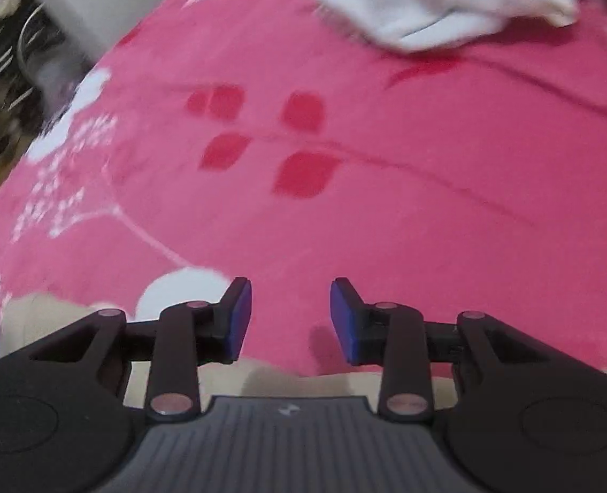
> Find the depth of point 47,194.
Somewhere near 42.5 centimeters.
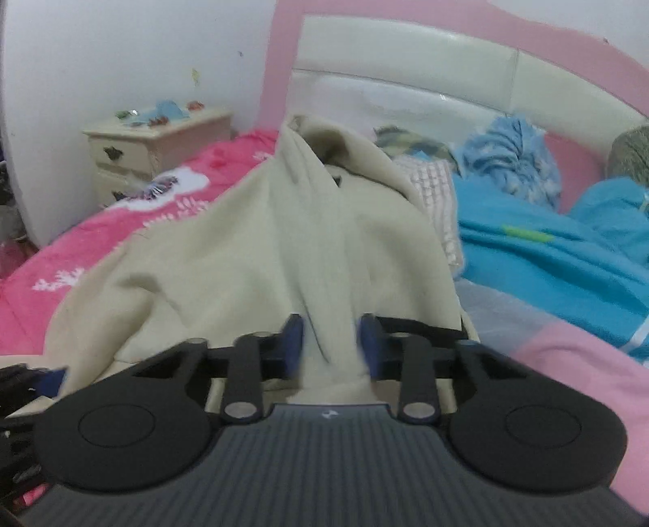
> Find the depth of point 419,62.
Somewhere near 70.0 centimeters.
